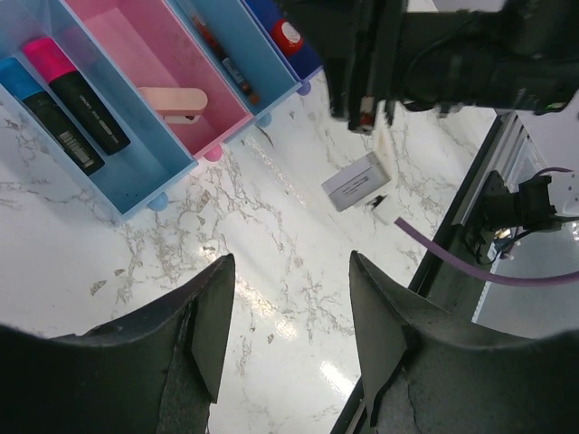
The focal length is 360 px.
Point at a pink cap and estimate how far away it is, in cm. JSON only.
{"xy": [51, 62], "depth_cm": 29.4}
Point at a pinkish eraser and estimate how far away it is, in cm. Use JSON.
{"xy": [169, 101], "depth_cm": 32.8}
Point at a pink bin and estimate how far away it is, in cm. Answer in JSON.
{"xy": [139, 32], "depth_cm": 35.1}
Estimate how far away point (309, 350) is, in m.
0.420
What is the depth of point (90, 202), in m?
0.316
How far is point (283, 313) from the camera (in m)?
0.408
